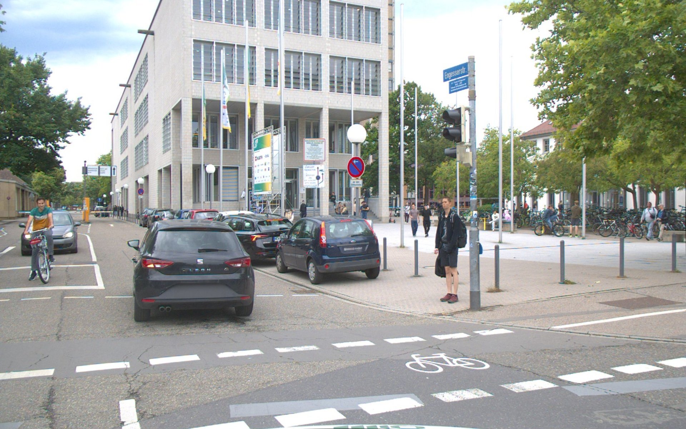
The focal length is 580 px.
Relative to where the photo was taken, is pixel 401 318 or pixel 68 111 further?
pixel 68 111

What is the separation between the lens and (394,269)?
15479 mm

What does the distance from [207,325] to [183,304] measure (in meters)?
0.61

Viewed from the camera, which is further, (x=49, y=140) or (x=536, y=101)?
(x=49, y=140)

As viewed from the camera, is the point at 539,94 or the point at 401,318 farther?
the point at 539,94

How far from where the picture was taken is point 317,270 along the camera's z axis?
12.8m

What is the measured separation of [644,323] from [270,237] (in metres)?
10.6

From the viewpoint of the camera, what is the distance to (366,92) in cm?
5169

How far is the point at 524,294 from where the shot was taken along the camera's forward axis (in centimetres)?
1049

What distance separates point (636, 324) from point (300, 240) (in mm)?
7888

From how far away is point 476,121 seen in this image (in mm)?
9362

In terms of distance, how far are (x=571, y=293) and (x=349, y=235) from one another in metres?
4.81

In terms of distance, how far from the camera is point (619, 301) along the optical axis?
973cm

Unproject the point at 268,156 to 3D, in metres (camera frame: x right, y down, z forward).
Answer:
(-4.17, -2.70, 30.13)

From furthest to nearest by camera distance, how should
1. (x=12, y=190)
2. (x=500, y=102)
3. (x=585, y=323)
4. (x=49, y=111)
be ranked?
(x=12, y=190), (x=49, y=111), (x=500, y=102), (x=585, y=323)

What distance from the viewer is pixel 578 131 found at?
543 inches

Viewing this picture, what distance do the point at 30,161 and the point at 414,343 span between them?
71546 millimetres

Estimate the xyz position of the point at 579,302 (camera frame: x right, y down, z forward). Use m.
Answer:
(3.89, 1.46, 9.71)

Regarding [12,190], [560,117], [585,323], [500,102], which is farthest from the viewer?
[12,190]

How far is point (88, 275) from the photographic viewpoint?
14289 millimetres

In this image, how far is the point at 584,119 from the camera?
42.6 ft

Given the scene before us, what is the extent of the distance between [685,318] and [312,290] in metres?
6.97

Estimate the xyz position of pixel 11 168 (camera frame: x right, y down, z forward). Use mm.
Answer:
(-39524, -4724, 67626)
